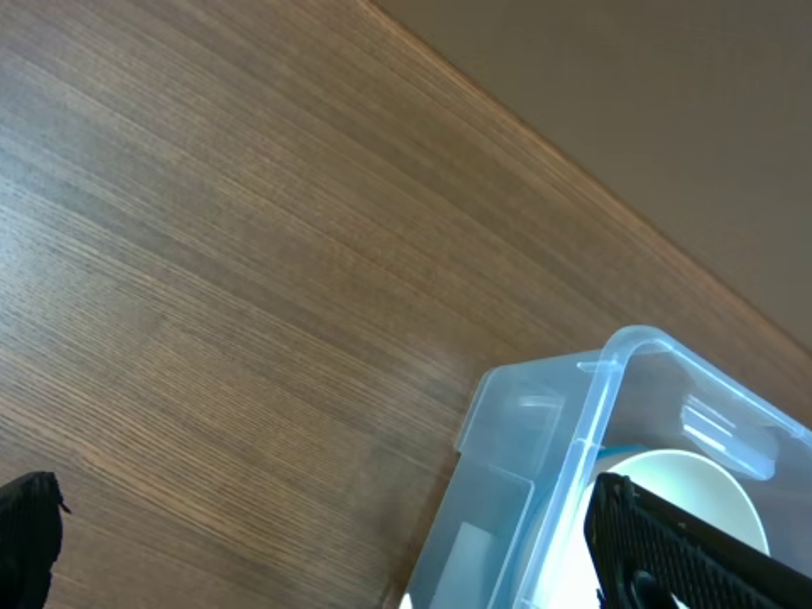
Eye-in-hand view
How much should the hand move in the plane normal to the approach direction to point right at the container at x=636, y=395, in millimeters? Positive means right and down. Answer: [190, 125]
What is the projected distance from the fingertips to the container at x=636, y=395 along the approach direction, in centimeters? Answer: 20.7
